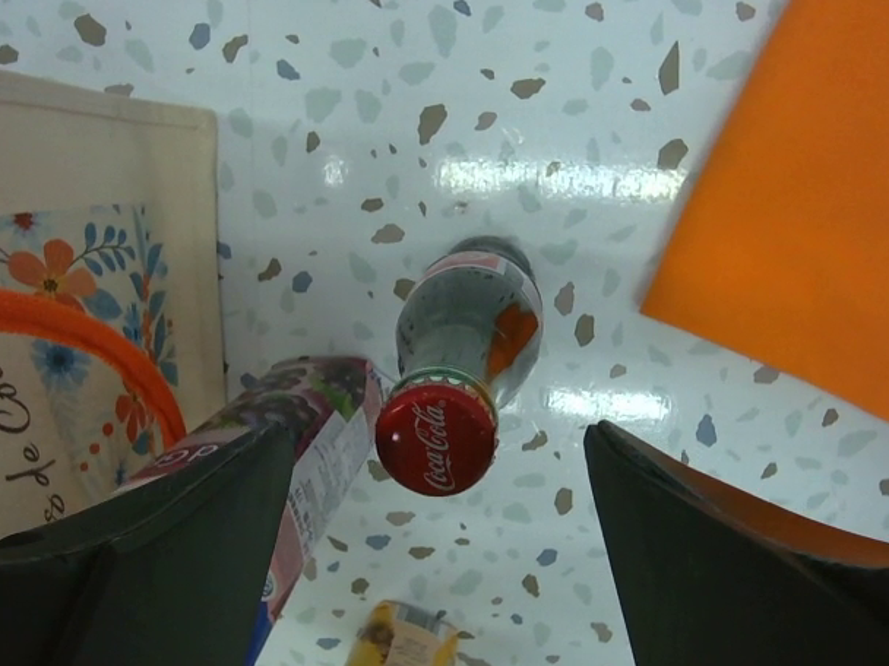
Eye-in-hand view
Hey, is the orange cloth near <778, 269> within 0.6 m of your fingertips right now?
yes
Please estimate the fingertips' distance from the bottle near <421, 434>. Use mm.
Looks like 24 mm.
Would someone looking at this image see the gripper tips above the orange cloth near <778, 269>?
No.
